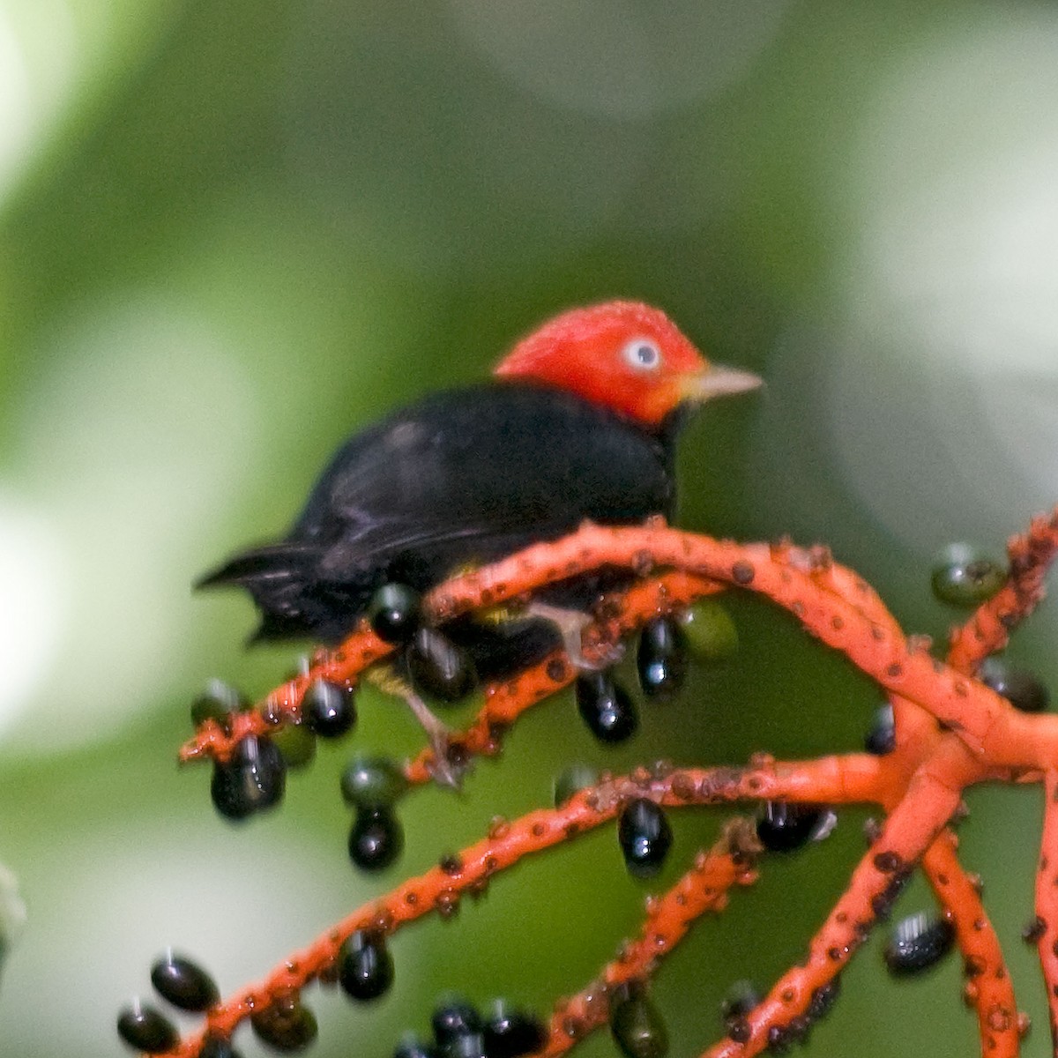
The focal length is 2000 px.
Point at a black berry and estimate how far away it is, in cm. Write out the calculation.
Pixel: (249, 778)
Edge pixels: (221, 814), (274, 745)
Size in the image = √((274 - 221)² + (814 - 745)²) = 87 px
Actual size ≈ 1.3 cm
Distance from the camera = focal length · actual size / size in the image = 2000 · 1.3 / 87 = 29.9 cm
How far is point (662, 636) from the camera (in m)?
0.299
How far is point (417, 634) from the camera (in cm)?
29.6
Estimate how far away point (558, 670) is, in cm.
32.9
